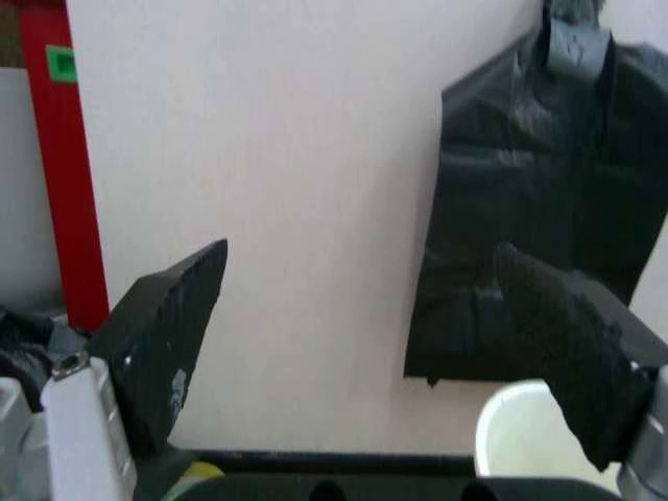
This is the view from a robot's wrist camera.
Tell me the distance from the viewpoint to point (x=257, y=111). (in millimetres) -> 443 mm
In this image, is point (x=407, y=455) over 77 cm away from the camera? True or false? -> False
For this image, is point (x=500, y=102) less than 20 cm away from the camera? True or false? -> False
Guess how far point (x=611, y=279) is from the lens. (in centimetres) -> 45.5 cm
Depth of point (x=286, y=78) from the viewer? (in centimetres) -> 43.4 cm
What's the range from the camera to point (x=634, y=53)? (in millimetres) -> 399 mm
